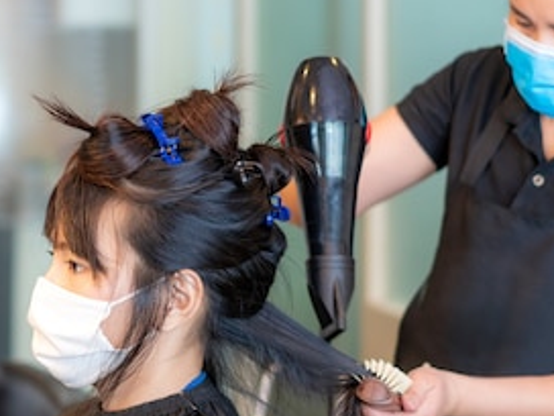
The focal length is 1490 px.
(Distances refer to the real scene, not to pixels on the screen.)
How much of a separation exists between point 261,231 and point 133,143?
6.6 inches

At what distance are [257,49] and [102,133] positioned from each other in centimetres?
232

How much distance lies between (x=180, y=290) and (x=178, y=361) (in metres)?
0.08

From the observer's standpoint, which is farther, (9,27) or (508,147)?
(9,27)

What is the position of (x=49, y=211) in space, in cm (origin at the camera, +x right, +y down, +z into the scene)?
(-24, 0, 160)

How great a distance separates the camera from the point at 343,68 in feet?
5.48

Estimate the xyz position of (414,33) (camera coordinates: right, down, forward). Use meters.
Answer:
(0.26, -0.33, 2.84)

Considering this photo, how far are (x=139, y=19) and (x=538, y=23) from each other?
2.75 m

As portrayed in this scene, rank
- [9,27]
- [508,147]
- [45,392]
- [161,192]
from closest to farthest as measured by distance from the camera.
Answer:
[161,192], [508,147], [45,392], [9,27]

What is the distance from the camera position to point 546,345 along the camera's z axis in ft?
5.72

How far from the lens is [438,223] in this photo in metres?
2.73

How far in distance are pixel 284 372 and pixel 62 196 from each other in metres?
0.31

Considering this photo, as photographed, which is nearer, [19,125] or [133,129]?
[133,129]

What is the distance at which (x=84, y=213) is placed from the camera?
1.56 m

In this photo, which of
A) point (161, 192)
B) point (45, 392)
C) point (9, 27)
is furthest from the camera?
point (9, 27)

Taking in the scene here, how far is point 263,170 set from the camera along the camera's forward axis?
5.17 feet

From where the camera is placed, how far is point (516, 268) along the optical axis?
177 centimetres

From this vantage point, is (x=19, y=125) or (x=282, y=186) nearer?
(x=282, y=186)

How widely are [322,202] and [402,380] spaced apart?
233 mm

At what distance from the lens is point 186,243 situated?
1.56 meters

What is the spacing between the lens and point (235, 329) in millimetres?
1617

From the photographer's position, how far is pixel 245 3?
393 centimetres

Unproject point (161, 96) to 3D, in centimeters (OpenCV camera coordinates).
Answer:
(-33, -32, 430)
